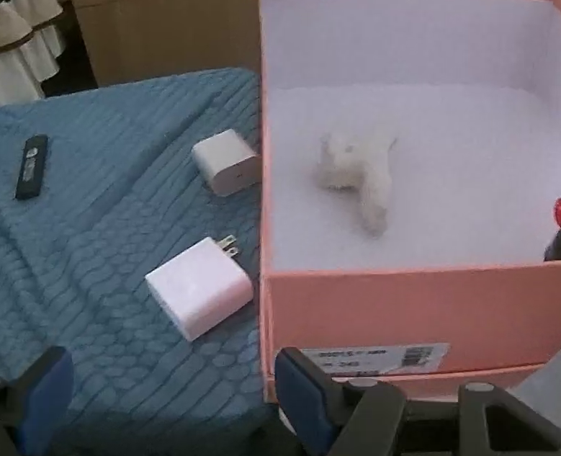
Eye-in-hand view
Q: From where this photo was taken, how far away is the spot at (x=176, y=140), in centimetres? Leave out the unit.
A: 48.4
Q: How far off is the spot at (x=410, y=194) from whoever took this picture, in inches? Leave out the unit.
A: 16.7
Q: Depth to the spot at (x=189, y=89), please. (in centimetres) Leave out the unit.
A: 53.8
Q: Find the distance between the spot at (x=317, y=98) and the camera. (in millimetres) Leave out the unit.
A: 518
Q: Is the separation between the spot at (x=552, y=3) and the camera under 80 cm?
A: Yep
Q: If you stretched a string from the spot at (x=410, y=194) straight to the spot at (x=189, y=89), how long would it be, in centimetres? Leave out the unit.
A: 25.6
